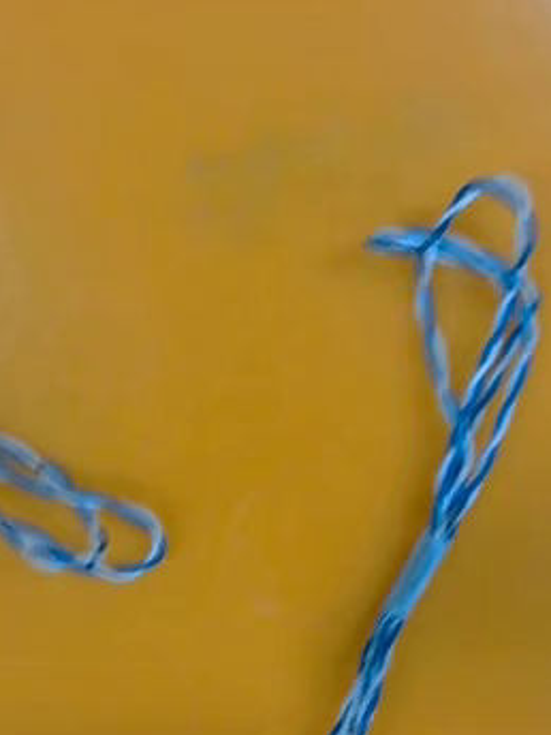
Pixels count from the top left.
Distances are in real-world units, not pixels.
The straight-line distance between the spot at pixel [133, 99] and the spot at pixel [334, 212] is 3.9 centimetres.
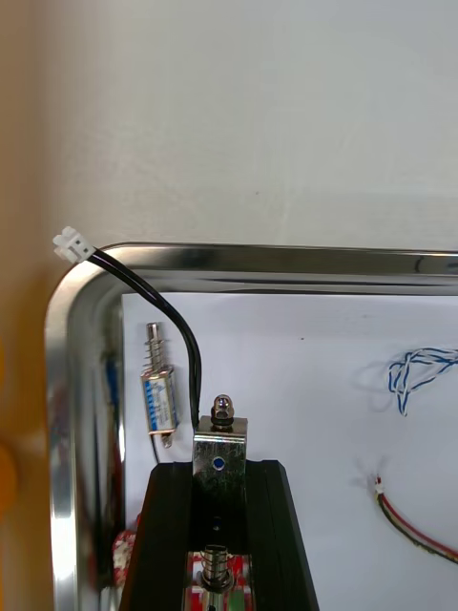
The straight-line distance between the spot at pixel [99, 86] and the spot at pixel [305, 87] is 9.9 centimetres.
